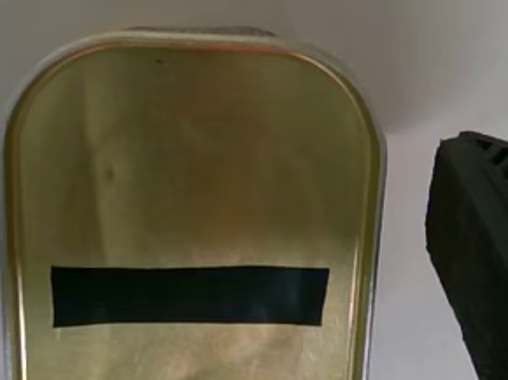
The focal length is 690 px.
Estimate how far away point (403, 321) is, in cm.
16.0
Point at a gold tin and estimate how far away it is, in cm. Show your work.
Location: (197, 160)
Edge pixels: (4, 278), (375, 278)
Apparent size = 375 - 4 = 371 px
True size ≈ 5.8 cm
Depth = focal length * true size / apparent size = 690 * 5.8 / 371 = 10.8 cm
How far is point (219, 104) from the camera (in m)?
0.101
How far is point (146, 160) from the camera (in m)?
0.102
